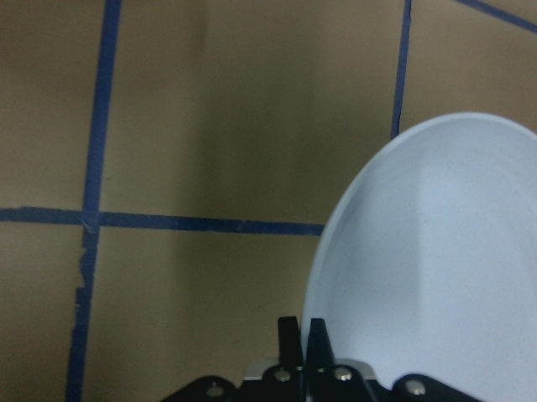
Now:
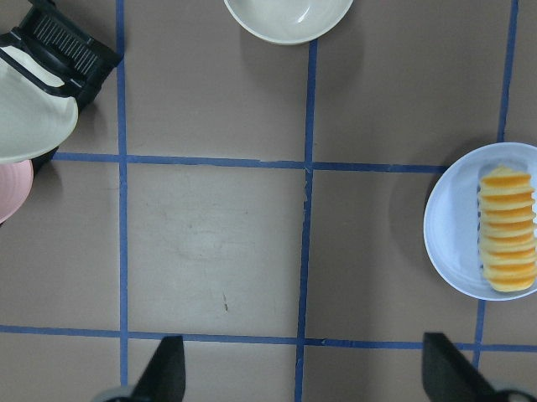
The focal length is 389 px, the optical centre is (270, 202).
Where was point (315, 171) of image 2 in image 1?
[103, 229]
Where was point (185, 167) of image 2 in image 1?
out of view
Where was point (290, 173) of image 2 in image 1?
[50, 232]
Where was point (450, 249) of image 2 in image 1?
hidden
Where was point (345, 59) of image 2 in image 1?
[170, 36]
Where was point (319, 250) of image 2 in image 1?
[105, 379]
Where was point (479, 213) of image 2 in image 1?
hidden
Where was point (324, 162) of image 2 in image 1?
[122, 214]
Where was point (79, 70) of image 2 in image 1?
out of view
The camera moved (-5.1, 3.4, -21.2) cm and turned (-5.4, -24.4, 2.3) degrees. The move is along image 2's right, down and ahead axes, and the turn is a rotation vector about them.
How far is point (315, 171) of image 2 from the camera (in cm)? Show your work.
Same point in image 1: (103, 229)
Lens distortion: small
With the camera's turn undone = (103, 229) rotated by (5.4, 24.4, -2.3) degrees = (279, 194)
Shift in x = 279 - 315 = -36 px
Pixels from centre = 279 - 270 = 9 px
Depth = (focal length * move right - pixels from centre * move ahead) / shift = (389 * (-5.1) - 9 * (-21.2)) / (-36) = (-1983.9 - (-190.8)) / (-36) = -1793.1 / (-36) = 49.8 cm
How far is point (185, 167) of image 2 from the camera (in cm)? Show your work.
Same point in image 1: out of view, so can't triangulate
Estimated depth ~ 50.3 cm
